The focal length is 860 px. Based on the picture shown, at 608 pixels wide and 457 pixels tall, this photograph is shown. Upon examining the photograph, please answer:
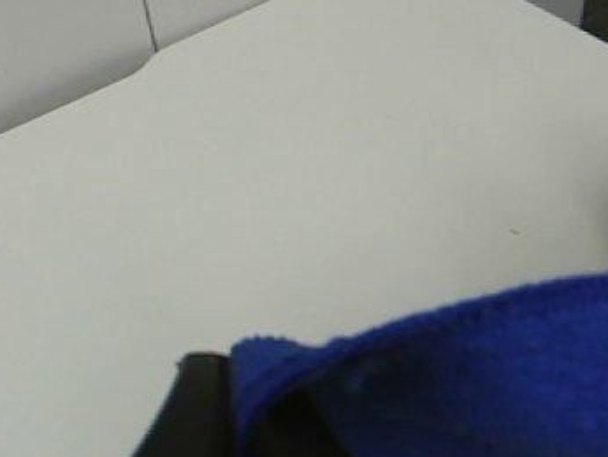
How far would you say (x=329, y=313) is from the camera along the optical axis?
77.4 centimetres

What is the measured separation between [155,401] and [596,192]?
455 mm

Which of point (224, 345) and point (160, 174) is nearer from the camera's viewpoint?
point (224, 345)

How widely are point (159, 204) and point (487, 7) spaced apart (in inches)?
19.24

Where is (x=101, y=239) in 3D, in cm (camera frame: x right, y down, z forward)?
(-20.4, 1.2, 86.0)

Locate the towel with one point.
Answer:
[549,438]

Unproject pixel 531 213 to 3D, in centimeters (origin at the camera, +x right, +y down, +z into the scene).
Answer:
(21.2, -1.5, 83.8)

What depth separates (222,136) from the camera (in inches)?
37.70

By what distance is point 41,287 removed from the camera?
2.693ft

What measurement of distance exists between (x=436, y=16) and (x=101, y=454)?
67.0 centimetres

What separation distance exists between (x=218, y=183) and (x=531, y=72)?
1.219 ft

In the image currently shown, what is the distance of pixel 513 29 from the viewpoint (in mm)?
1044

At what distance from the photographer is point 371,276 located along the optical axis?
79.9 centimetres

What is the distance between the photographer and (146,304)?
796mm

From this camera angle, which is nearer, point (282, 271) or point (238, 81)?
point (282, 271)

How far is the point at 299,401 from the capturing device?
10.2 cm

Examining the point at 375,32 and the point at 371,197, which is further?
the point at 375,32

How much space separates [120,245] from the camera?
852mm
